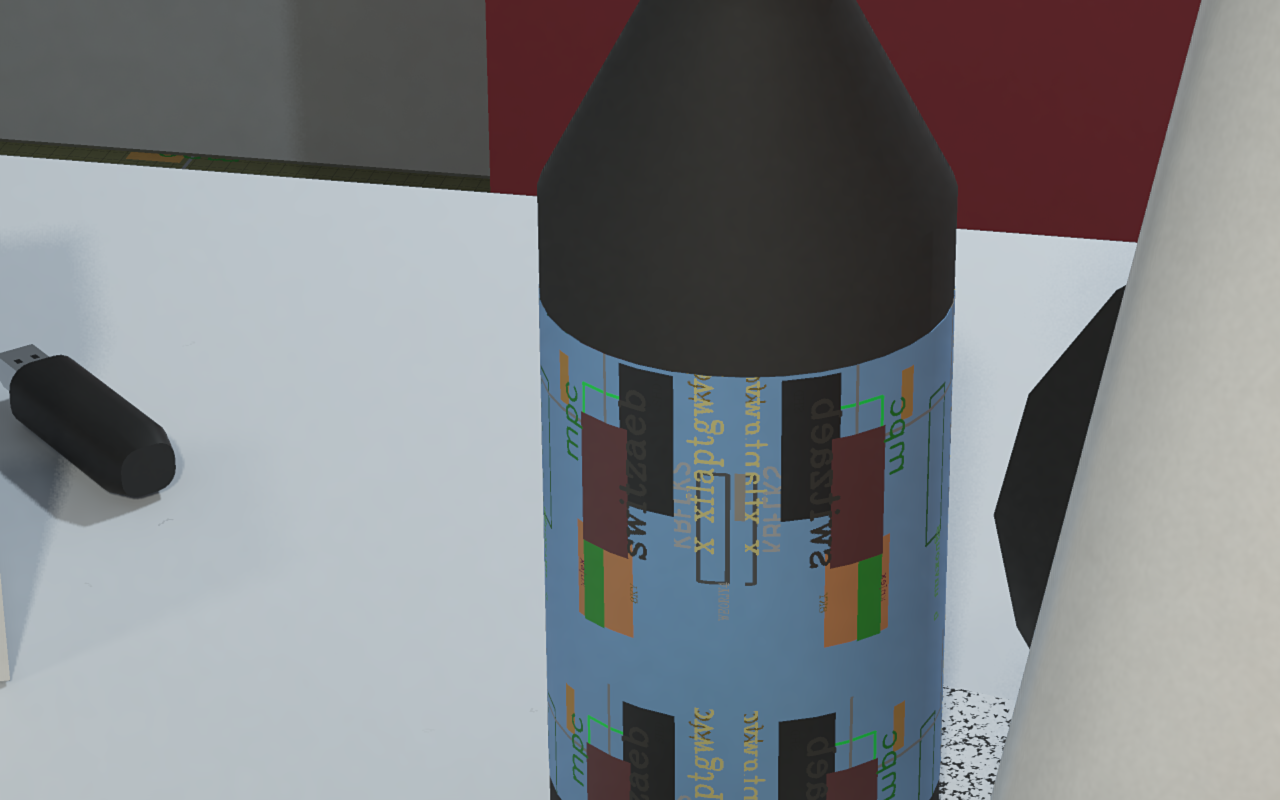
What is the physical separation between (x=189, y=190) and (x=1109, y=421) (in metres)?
0.529

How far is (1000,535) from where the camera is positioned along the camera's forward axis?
385 mm

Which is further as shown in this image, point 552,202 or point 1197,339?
point 552,202

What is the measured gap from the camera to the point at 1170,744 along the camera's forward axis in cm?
32.2

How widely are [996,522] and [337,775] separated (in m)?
0.260

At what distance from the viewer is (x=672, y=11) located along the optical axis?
536mm

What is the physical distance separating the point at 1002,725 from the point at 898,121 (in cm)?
13.4

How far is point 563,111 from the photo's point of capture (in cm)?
231.3

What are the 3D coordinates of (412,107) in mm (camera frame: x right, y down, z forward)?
(-158, -203, 2695)

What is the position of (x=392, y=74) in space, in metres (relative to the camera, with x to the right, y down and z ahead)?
(-0.171, -0.225, 2.687)

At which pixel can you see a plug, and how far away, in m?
(87, 422), 0.713 m

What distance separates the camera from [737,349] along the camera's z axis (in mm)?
536

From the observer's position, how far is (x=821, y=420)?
542 mm

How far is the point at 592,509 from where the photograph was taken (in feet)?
1.832

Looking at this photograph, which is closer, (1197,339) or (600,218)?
(1197,339)

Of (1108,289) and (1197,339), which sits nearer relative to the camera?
(1197,339)

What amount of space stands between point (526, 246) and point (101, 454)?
13.5 centimetres

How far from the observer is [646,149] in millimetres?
536
